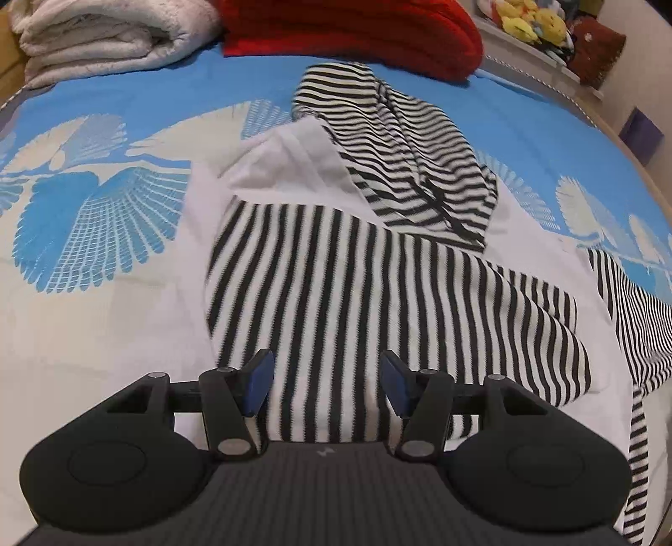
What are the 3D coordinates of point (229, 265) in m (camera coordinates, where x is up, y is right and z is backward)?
(0.013, -0.077, -0.232)

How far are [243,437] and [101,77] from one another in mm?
741

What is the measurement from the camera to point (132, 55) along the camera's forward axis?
402 mm

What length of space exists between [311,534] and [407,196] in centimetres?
29.6

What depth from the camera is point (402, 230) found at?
0.910 ft

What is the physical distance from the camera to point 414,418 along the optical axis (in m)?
0.07

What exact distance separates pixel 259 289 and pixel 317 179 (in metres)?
0.12

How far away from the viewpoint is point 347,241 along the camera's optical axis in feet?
0.83

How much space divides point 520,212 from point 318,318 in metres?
0.28

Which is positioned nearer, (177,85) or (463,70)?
(177,85)

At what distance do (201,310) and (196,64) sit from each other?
520 mm

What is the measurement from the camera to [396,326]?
0.746 feet

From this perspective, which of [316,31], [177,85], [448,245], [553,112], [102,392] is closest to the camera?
[102,392]

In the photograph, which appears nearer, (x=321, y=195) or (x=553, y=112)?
(x=321, y=195)

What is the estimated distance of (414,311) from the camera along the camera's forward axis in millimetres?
236

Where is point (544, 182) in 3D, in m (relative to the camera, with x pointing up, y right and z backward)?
(0.164, 0.351, -0.404)

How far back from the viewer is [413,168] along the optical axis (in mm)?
332

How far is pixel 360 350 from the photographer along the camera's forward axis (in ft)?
0.70

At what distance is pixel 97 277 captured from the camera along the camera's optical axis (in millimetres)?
212

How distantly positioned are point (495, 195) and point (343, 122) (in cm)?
20.1

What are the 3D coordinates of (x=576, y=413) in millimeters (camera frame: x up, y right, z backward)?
(-125, 235, -208)

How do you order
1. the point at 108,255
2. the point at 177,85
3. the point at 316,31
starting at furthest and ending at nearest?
the point at 316,31 > the point at 177,85 > the point at 108,255

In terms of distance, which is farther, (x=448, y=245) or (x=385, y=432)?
(x=448, y=245)
